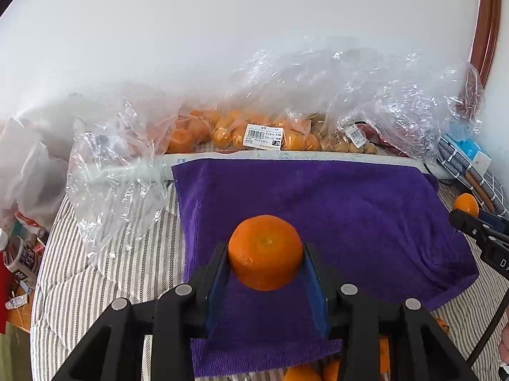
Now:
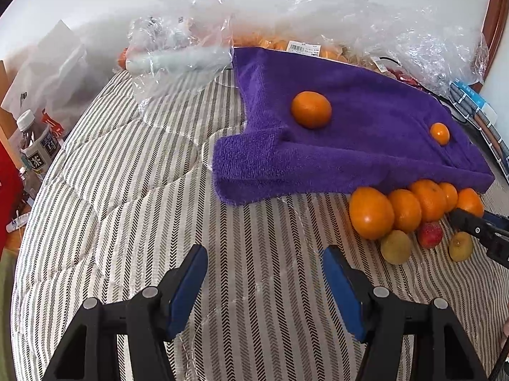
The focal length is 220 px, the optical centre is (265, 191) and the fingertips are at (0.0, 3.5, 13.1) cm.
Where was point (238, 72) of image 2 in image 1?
[181, 202]
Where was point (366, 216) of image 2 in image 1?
out of view
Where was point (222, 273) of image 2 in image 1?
out of view
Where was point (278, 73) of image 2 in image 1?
[224, 197]
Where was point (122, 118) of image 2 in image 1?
[80, 260]
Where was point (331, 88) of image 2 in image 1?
[290, 200]
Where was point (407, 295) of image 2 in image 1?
out of view
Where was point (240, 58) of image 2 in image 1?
[182, 181]
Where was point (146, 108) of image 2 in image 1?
[99, 249]
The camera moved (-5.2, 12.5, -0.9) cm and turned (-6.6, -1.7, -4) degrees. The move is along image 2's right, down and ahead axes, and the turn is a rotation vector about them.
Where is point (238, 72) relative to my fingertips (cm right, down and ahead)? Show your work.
In image 1: (181, 202)
Lens distortion: too large to triangulate
Depth by eye ~ 24.3 cm
Right of the camera ~ -3.4 cm
Down from the camera ~ -14.9 cm
From the fingertips = (right, down, depth) - fingertips = (-3.4, -14.9, 24.3) - (0.0, 3.5, 13.1) = (-3.4, -18.4, 11.2) cm
Between the fingers? no
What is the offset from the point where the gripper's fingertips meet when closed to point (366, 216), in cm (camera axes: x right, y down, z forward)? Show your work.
In image 1: out of view, so can't triangulate
Depth by eye ~ 13.2 cm
Right of the camera ~ 6.6 cm
Down from the camera ~ 1.6 cm
From the fingertips = (right, down, depth) - fingertips = (6.6, 1.6, 13.2) - (0.0, 3.5, 13.1) = (6.6, -1.9, 0.1) cm
Between the fingers? no
